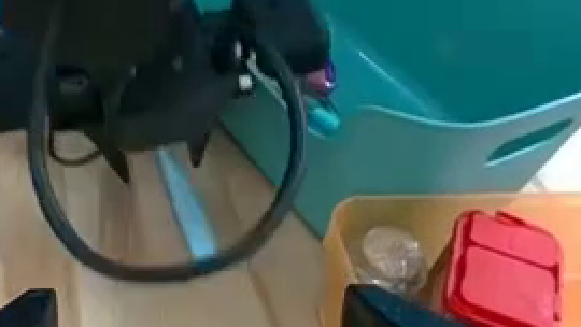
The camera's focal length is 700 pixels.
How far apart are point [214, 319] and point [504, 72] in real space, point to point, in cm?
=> 25.6 centimeters
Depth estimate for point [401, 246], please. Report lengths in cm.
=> 35.6 centimeters
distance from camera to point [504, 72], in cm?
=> 49.3 centimeters
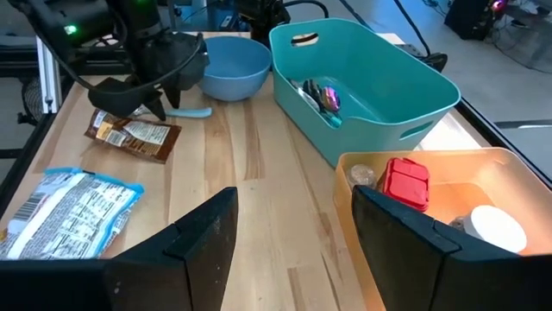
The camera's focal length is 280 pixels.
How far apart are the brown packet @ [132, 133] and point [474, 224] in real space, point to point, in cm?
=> 43.1 centimeters
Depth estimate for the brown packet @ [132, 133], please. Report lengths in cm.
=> 41.2 centimeters
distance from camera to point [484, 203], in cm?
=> 39.7 centimeters
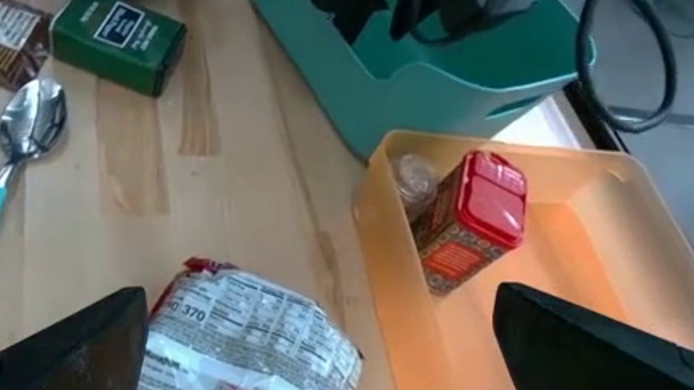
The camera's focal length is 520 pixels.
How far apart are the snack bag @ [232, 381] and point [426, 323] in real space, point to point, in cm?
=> 11.1 centimeters
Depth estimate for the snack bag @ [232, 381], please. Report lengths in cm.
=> 25.3 centimeters
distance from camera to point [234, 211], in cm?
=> 35.3 centimeters
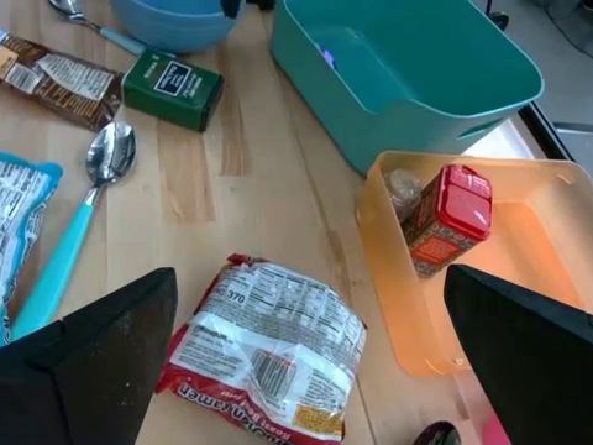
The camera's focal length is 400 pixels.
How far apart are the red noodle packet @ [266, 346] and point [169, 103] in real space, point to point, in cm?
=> 23.5 centimeters
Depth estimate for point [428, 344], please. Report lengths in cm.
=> 29.5 centimeters
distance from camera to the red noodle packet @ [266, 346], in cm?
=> 26.6 centimeters
